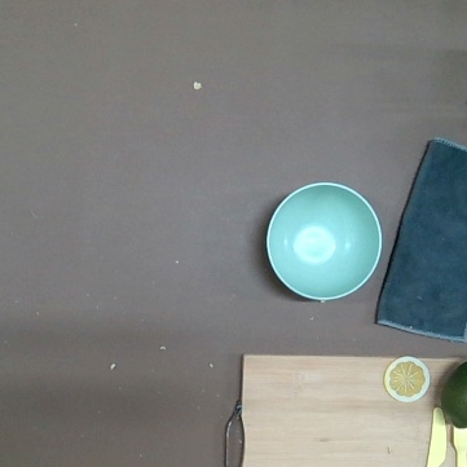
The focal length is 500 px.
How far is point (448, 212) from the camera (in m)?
0.622
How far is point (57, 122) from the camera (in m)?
0.598
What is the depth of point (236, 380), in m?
0.633
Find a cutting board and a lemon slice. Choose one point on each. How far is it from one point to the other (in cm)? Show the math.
Cutting board: at (325, 424), depth ≈ 63.1 cm
Lemon slice: at (405, 375), depth ≈ 62.9 cm
Gap across the image ≈ 11.9 cm
Depth gap = 63.1 − 62.9 = 0.2 cm
Straight-line distance = √(gap across the image² + depth gap²) = √(11.9² + 0.2²) = 11.9 cm
